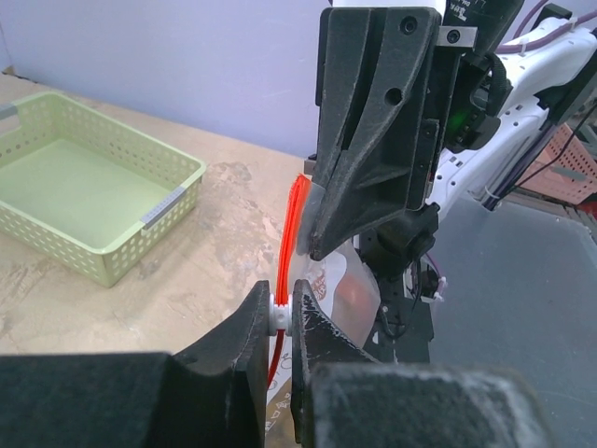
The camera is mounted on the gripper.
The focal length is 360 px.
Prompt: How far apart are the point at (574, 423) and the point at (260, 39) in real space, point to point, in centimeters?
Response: 75.1 centimeters

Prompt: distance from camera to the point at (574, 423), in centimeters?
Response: Roughly 47.1 centimeters.

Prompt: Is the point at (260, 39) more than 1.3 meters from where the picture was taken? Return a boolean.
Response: False

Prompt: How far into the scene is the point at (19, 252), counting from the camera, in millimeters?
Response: Its depth is about 451 millimeters.

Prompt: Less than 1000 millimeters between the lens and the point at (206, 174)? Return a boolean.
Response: True

